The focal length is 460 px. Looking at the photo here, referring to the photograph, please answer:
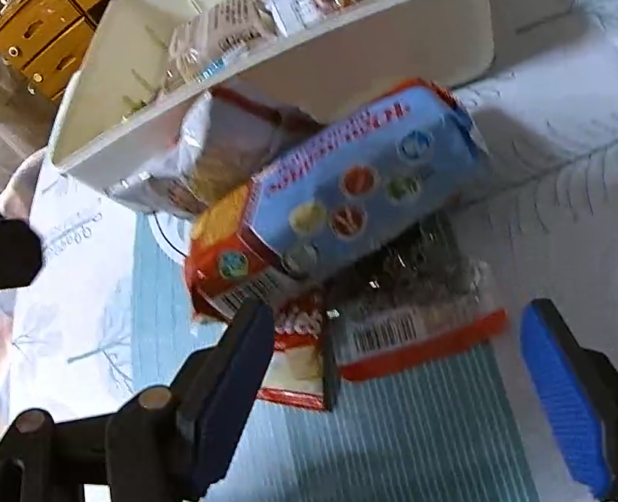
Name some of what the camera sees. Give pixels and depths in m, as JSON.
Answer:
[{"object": "barcode", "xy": [411, 330], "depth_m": 0.224}, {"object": "white bin", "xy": [366, 59], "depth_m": 0.236}, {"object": "teal striped mat", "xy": [396, 495], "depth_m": 0.197}]

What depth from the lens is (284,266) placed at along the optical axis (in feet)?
0.69

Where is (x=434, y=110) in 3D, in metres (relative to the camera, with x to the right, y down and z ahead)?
(0.054, -0.061, 0.189)

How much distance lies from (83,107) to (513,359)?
0.36 metres

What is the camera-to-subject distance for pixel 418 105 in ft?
0.65

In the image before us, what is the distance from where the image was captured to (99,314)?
1.123 feet

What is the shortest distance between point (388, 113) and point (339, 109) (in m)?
0.07

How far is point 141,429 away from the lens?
0.08m

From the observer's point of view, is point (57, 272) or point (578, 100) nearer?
point (578, 100)

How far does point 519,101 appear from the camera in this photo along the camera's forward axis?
24.3 cm

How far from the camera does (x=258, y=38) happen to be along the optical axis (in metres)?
0.28

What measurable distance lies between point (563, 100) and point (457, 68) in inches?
2.67

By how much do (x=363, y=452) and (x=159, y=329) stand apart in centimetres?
16.3

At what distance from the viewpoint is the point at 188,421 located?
0.08 metres

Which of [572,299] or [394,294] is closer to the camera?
[572,299]

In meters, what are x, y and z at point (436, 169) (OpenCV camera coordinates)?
(0.056, -0.035, 0.194)

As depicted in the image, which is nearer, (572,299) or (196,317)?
(572,299)

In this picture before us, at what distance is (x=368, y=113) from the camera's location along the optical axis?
0.22 m
